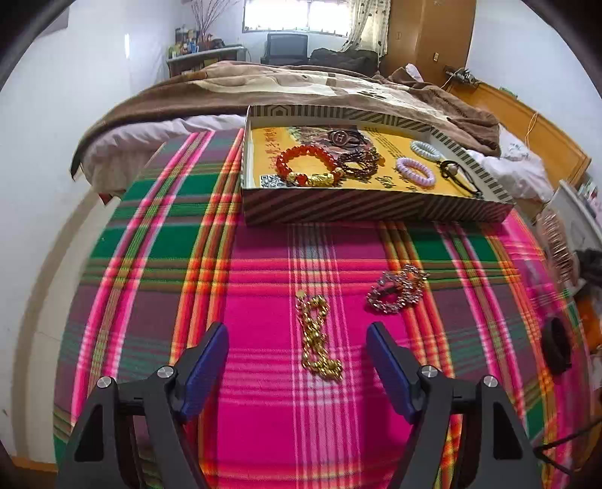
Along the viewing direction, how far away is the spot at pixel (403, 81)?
Its depth is about 1.265 metres.
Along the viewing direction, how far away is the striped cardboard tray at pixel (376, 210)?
Its depth is about 0.175 metres.
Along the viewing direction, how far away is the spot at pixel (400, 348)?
Its depth is about 0.090 metres.
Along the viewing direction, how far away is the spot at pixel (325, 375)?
Its depth is about 0.111 metres.
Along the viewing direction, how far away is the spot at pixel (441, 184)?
Its depth is about 0.240 metres.
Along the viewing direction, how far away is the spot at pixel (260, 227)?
Its depth is about 0.172 metres.
